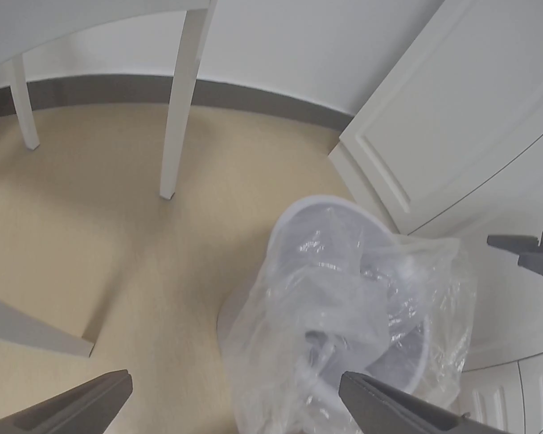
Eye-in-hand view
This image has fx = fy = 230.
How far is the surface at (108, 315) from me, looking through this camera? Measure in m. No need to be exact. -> 0.28m
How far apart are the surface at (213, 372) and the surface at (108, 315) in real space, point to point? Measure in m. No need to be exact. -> 0.19m
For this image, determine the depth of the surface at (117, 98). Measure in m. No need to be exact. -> 0.56m
